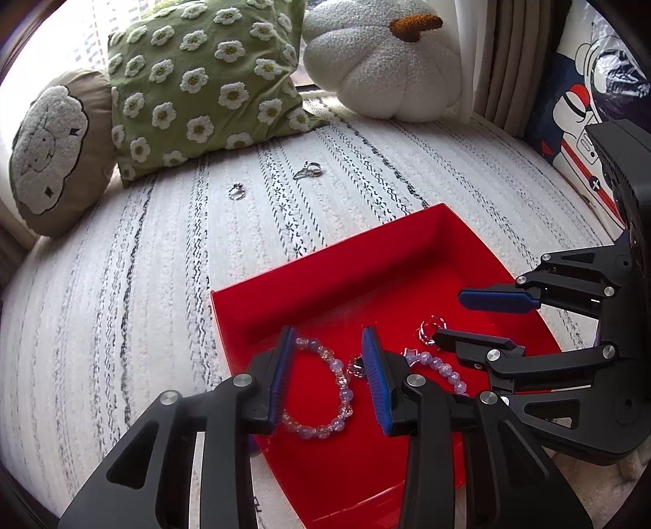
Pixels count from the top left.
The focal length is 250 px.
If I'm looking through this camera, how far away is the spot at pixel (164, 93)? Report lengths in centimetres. 26.0 cm
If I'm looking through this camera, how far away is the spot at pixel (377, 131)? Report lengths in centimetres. 38.7 cm
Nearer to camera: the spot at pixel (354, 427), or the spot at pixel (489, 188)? The spot at pixel (354, 427)
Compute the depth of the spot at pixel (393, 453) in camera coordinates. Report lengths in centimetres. 13.6 cm
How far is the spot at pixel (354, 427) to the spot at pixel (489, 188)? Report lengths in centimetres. 35.3 cm
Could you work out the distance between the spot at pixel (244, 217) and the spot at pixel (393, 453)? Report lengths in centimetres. 26.9 cm
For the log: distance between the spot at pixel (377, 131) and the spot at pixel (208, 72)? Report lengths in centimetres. 30.5 cm
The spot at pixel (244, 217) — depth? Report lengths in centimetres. 27.0 cm
